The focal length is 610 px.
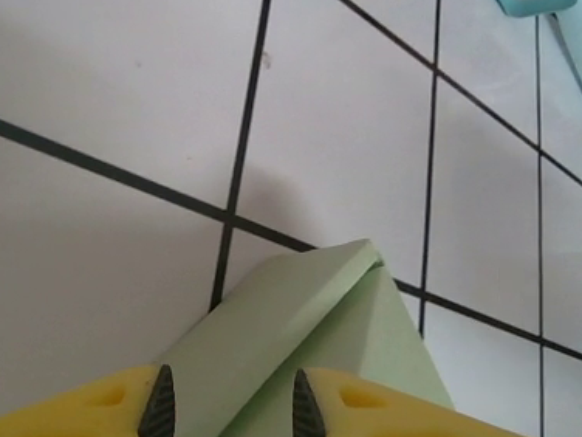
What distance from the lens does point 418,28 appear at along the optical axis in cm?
27.0

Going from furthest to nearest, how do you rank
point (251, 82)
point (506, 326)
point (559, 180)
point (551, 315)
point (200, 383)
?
point (559, 180) → point (551, 315) → point (506, 326) → point (251, 82) → point (200, 383)

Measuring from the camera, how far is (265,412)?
0.131 meters

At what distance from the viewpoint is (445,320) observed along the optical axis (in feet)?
0.841

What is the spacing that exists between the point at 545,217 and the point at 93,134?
0.852 feet

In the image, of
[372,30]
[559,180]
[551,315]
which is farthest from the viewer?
[559,180]

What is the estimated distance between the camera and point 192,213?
0.562ft

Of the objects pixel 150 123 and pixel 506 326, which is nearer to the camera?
pixel 150 123

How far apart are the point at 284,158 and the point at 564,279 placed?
20.9 cm

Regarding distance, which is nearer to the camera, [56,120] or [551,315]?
[56,120]

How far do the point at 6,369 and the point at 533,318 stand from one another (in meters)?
0.253

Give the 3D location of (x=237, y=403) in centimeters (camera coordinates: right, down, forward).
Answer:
(-1.1, 3.8, 12.8)

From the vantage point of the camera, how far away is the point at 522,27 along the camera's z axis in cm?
34.8

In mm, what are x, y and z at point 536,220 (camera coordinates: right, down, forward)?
(124, 1, 327)

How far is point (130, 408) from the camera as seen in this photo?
0.076m

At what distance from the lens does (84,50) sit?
15.1 centimetres

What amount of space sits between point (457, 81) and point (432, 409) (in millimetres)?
233

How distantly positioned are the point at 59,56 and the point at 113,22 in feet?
0.067

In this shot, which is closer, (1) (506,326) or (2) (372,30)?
(2) (372,30)

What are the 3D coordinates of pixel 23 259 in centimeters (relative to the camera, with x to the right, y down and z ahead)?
(-6.1, 1.0, 13.5)

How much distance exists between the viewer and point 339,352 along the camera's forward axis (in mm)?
139

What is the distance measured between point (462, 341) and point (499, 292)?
0.040 meters

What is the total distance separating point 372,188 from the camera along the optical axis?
0.232 m
